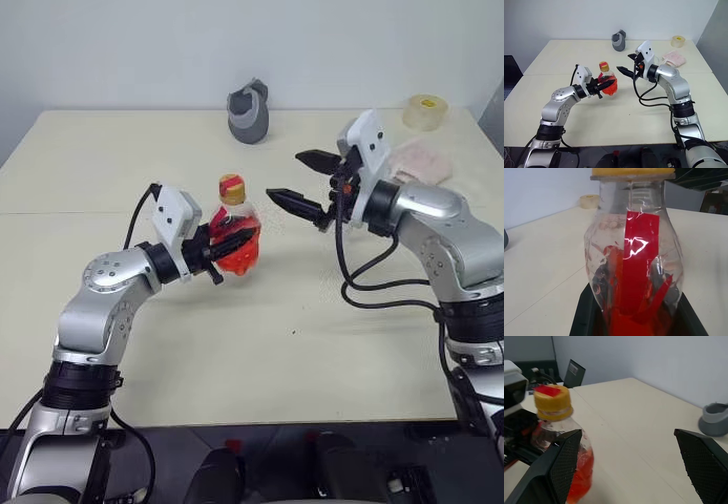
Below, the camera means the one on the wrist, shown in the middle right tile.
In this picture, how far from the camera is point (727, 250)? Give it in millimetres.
336 millimetres
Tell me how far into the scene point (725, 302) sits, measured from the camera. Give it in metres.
0.223 metres
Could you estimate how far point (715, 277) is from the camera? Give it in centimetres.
26.8 centimetres
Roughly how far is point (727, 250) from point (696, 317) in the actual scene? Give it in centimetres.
36.7 centimetres
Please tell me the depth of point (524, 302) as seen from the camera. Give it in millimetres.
247 millimetres
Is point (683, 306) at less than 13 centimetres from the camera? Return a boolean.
true
